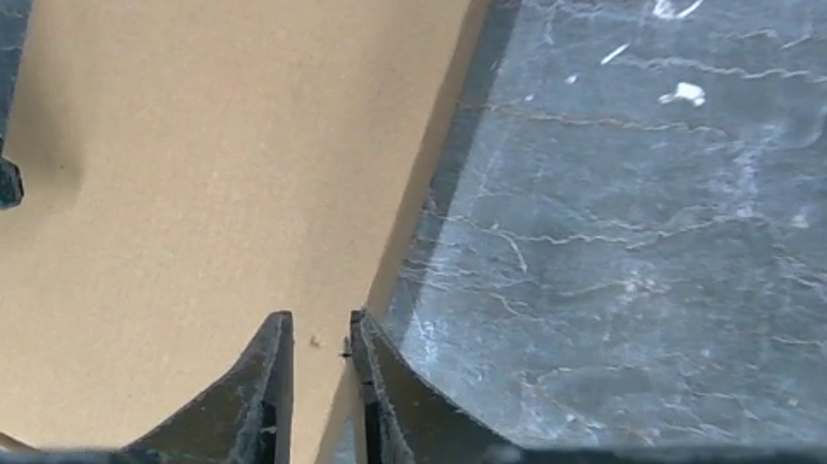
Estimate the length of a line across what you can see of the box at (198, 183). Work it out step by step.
Actual size: about 13.3 cm
Edges: (10, 136), (410, 236)
Apparent size = sqrt((410 - 10)^2 + (236 - 136)^2) = 412 px
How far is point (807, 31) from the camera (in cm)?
17.7
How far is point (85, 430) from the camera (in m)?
0.225
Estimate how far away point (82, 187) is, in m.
0.212
